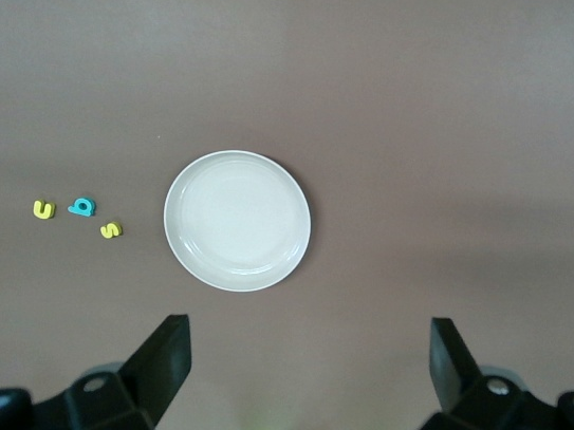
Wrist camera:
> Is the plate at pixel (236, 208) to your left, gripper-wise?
yes
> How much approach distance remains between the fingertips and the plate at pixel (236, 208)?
40.6 centimeters
